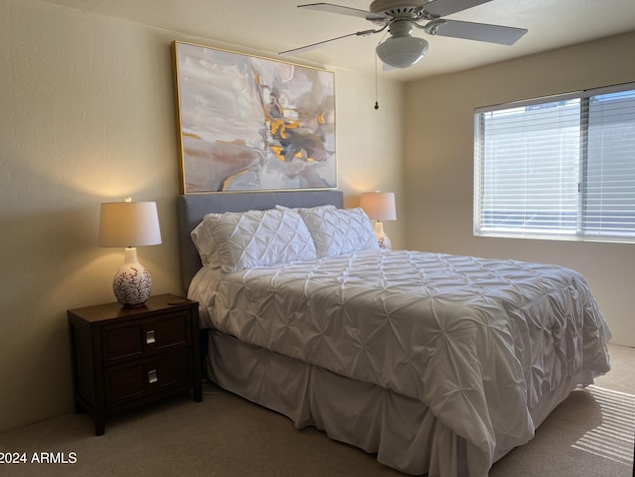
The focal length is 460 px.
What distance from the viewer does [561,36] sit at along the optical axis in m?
3.60

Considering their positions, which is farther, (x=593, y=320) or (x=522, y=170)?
(x=522, y=170)

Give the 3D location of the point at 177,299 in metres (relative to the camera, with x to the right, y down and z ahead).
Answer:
(-0.91, 0.40, 3.04)

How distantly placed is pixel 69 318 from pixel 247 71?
7.17 ft

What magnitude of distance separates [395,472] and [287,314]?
945 millimetres

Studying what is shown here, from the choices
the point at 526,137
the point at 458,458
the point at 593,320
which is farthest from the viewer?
the point at 526,137

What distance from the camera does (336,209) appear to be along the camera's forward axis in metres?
3.98

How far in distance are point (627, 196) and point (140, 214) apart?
12.0 ft

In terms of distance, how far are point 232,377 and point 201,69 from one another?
2.17m

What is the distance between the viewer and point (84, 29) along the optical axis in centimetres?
286

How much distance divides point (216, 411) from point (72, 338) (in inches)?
38.6

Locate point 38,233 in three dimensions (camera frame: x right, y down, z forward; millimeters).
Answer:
(-1645, -27, 2735)

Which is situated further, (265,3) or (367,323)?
(265,3)

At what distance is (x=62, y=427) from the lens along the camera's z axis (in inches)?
105

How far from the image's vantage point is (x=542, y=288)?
244 cm

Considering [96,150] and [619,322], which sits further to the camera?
[619,322]

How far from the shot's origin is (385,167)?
495cm

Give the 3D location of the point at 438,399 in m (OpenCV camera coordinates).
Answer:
(0.48, 0.64, 1.86)

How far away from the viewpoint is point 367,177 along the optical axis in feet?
15.6

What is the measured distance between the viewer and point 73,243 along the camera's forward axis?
2.87 metres

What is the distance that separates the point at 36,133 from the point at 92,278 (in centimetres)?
92

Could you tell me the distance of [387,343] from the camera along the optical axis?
212cm

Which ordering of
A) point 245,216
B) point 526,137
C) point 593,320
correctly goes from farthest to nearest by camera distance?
1. point 526,137
2. point 245,216
3. point 593,320
